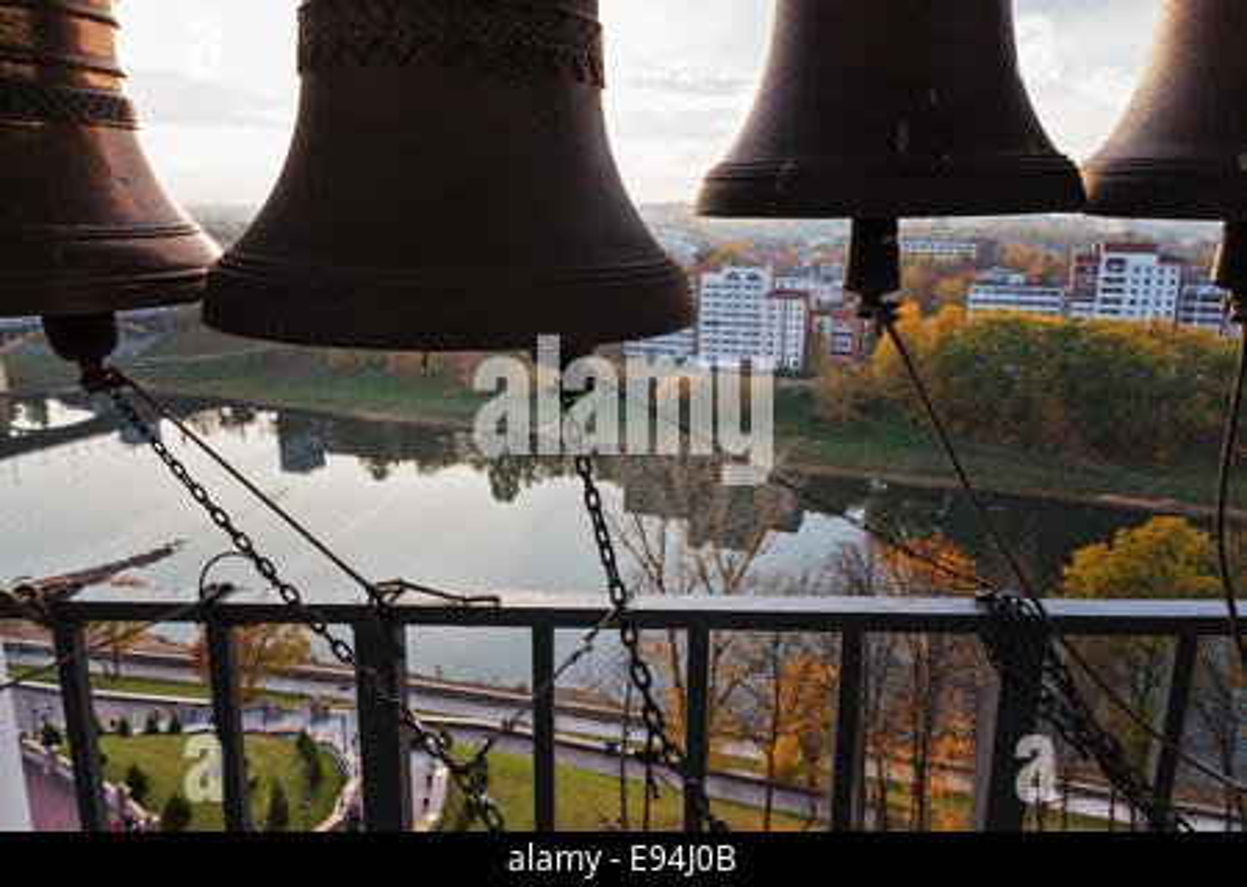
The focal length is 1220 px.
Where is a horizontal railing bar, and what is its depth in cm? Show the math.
Position in the image: (727, 613)
Endpoints: (62, 613), (1226, 622)
Apparent size = √((1226 - 62)² + (622 - 613)²) = 1164 px
True size ≈ 244.7 cm
Depth = focal length × true size / apparent size = 1220 × 244.7 / 1164 = 256.5 cm
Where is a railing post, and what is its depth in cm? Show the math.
Position in the image: (383, 727)
Endpoints: (375, 619), (389, 830)
Apparent size = √((389 - 375)² + (830 - 619)²) = 211 px
True size ≈ 45.9 cm
Depth = focal length × true size / apparent size = 1220 × 45.9 / 211 = 265.4 cm
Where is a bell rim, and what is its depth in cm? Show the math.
Position in the image: (441, 306)
Endpoints: (203, 306), (691, 306)
Apparent size = 691 - 203 = 488 px
True size ≈ 68.8 cm
Depth = focal length × true size / apparent size = 1220 × 68.8 / 488 = 172.0 cm
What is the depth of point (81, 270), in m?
2.022
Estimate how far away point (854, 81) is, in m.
2.067
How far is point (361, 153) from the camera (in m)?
1.805
